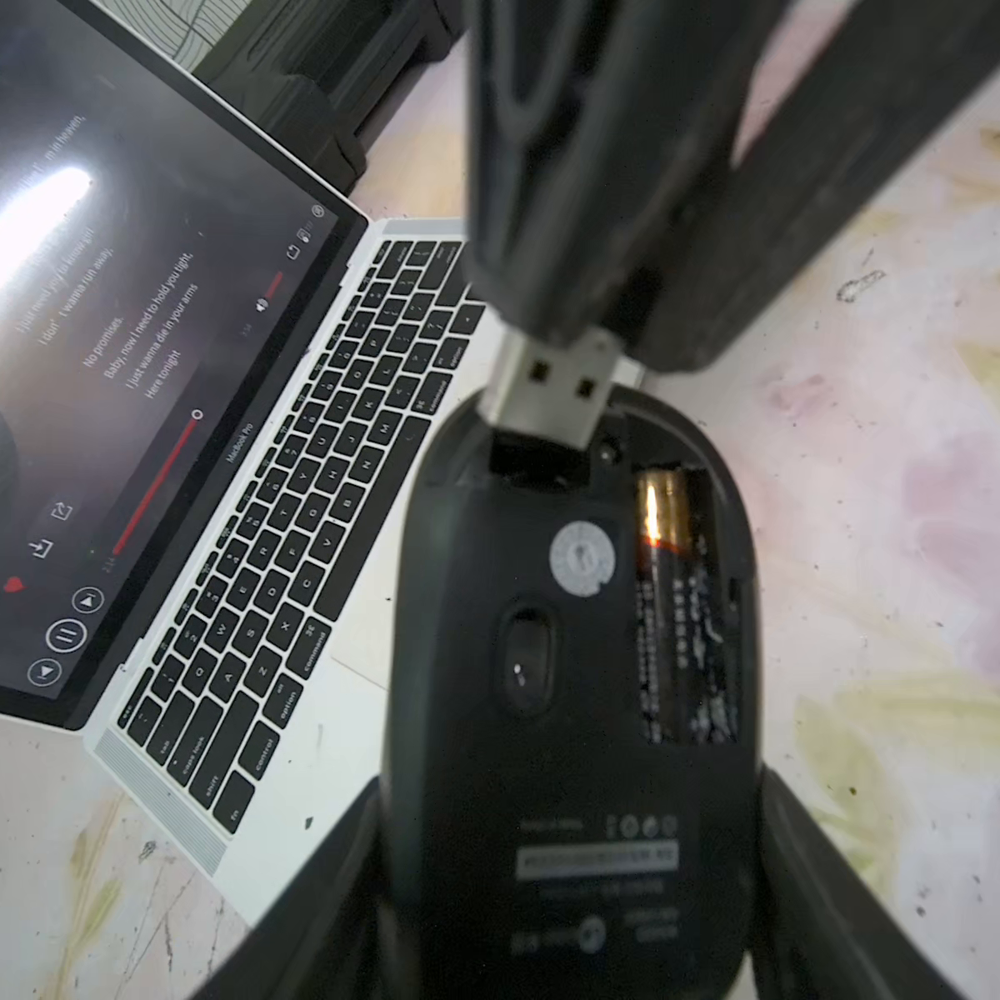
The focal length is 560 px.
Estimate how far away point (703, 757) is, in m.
0.082
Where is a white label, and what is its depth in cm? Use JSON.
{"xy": [649, 856], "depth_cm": 7.6}
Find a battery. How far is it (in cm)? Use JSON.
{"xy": [666, 547], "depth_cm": 9.2}
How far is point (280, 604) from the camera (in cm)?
25.3
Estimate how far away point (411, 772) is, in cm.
7.1
